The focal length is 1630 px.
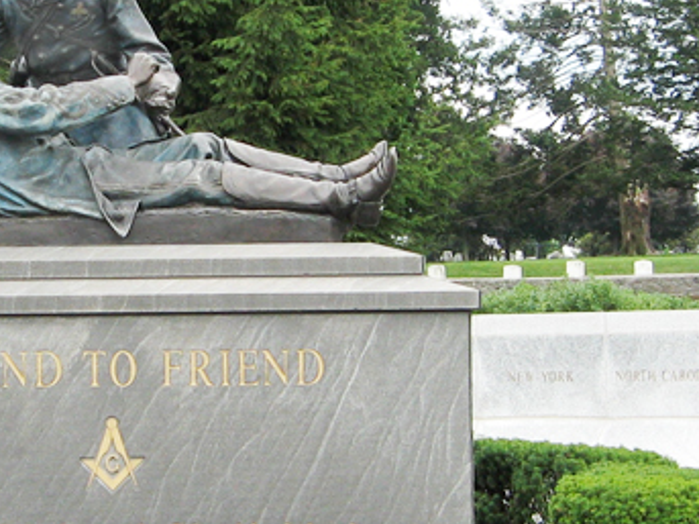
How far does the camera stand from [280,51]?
24.1 meters

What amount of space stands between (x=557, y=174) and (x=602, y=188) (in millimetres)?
1552

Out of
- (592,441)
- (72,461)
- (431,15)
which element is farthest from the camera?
(431,15)

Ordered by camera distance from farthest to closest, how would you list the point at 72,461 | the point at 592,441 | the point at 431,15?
1. the point at 431,15
2. the point at 592,441
3. the point at 72,461

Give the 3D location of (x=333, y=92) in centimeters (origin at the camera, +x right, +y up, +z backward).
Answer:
(-27, 255, -2503)

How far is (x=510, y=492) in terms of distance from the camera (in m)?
8.55

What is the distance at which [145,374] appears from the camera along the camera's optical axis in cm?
704

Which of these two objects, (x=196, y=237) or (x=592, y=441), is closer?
(x=196, y=237)

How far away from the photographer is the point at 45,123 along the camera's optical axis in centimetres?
780

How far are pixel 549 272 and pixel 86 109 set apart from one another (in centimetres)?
2720

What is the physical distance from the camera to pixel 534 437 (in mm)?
13090

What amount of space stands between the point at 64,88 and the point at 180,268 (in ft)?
3.98

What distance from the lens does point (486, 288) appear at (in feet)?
81.0

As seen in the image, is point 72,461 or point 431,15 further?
point 431,15

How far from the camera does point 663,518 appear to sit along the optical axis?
6.26 meters

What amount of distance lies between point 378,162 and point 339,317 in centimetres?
105

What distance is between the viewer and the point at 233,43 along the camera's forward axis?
77.9 feet

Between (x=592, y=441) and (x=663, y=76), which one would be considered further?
(x=663, y=76)

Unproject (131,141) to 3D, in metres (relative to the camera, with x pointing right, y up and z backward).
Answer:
(-1.08, 0.60, -8.05)

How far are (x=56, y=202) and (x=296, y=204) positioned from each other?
1152mm

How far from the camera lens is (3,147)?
25.7 feet

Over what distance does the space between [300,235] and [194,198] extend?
0.54m

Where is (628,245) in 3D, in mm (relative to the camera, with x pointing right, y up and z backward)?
(8747, 474, -53772)
